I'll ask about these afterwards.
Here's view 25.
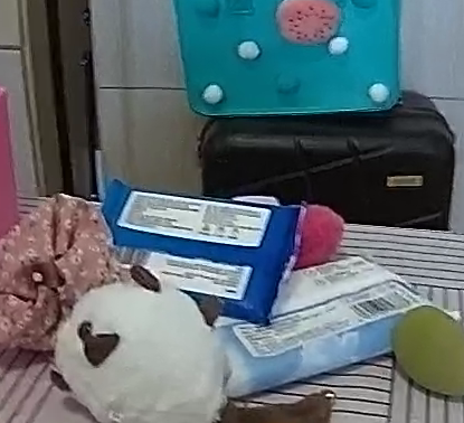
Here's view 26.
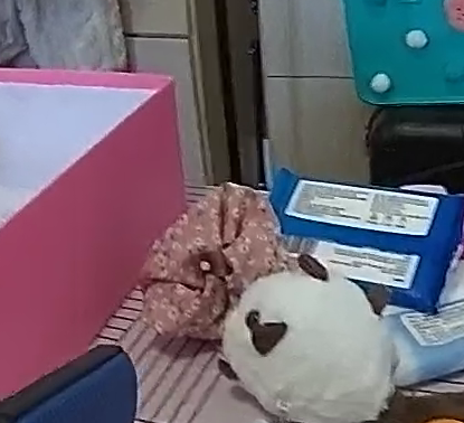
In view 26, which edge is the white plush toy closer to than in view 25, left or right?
Right
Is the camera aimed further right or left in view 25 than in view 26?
Right
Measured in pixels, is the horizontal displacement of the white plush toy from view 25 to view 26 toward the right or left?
Right
